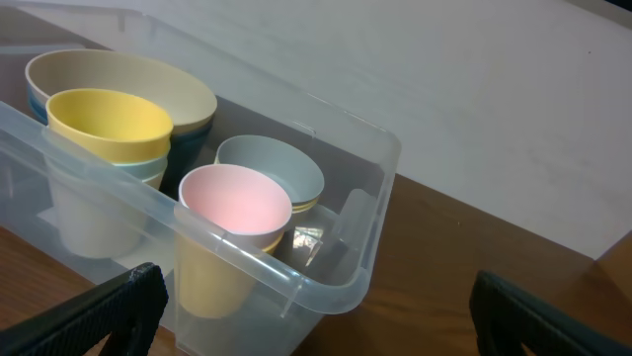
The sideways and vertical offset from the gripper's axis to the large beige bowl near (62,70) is 0.246 m left and 0.037 m up.
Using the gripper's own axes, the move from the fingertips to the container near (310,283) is 0.001 m left, 0.026 m down and 0.032 m forward.
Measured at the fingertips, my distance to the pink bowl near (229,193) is 0.149 m.
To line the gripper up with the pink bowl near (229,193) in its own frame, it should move 0.061 m left and 0.035 m down.
